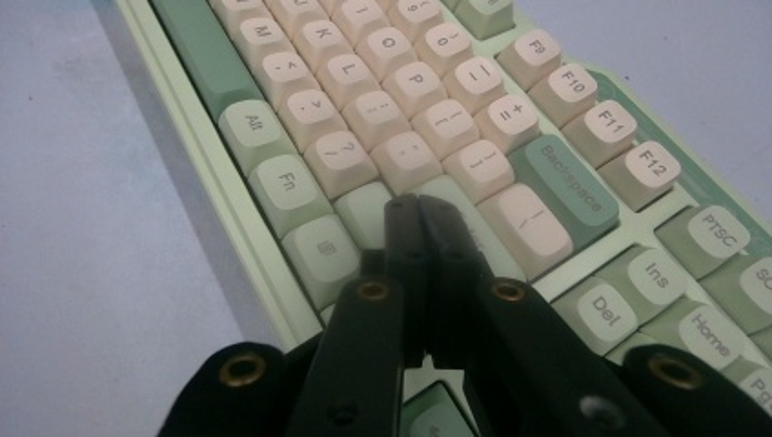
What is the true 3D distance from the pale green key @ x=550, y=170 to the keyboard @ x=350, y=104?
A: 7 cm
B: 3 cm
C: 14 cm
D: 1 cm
A

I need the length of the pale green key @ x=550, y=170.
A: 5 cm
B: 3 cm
B

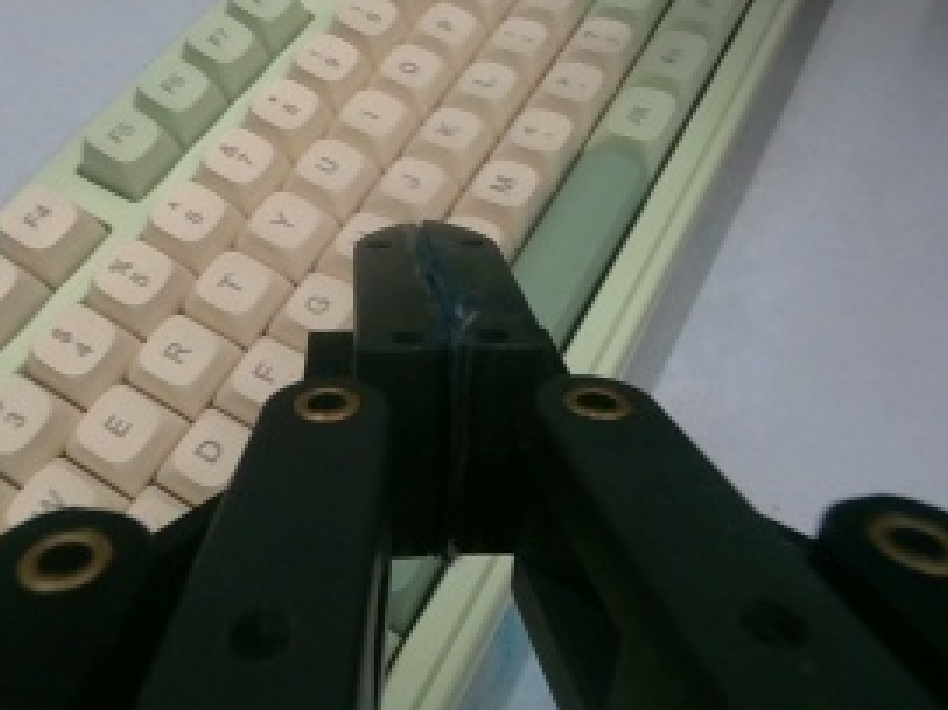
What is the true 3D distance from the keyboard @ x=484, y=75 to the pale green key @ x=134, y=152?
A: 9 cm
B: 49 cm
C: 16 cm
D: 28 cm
A

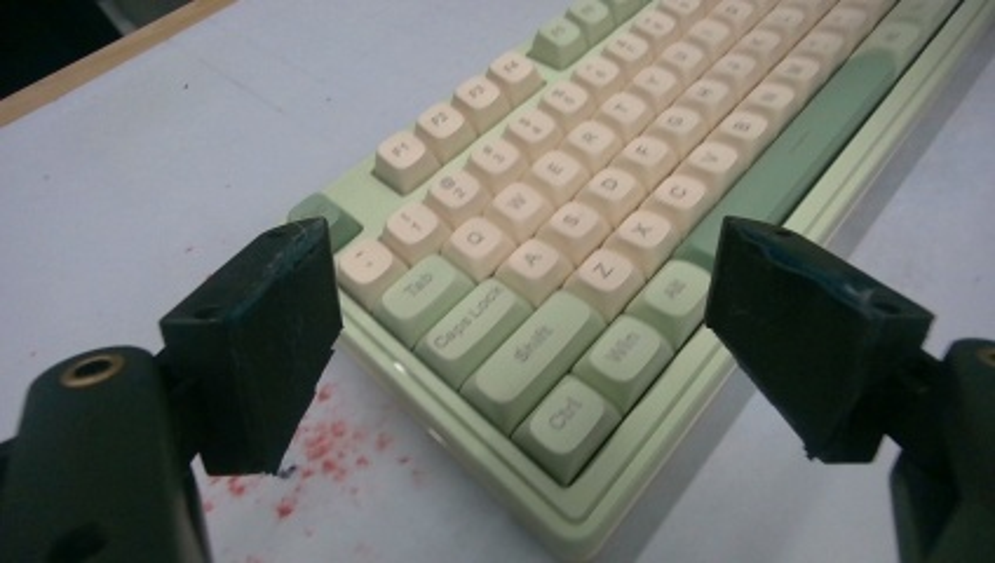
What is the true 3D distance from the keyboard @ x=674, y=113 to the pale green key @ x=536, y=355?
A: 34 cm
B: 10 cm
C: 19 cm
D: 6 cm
B

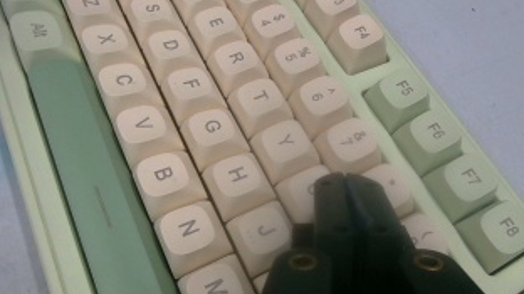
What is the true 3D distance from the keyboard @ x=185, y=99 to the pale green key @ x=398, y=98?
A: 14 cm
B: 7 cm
B

